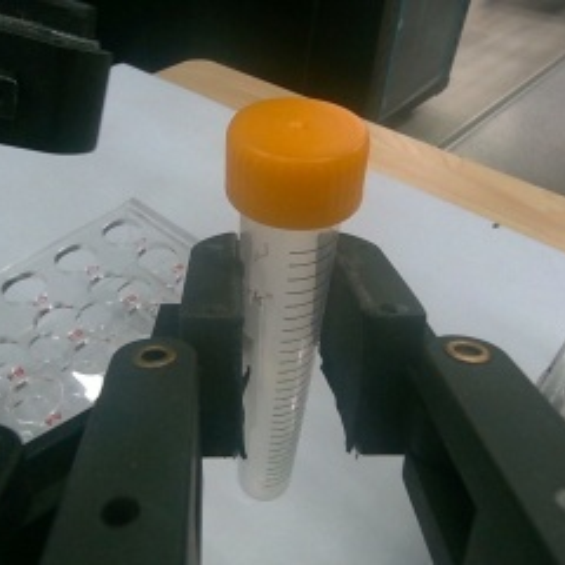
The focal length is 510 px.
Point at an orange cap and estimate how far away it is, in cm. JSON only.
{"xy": [297, 137], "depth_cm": 6.8}
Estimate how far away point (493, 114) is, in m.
1.962
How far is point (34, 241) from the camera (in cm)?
32.9
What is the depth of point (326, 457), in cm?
22.6
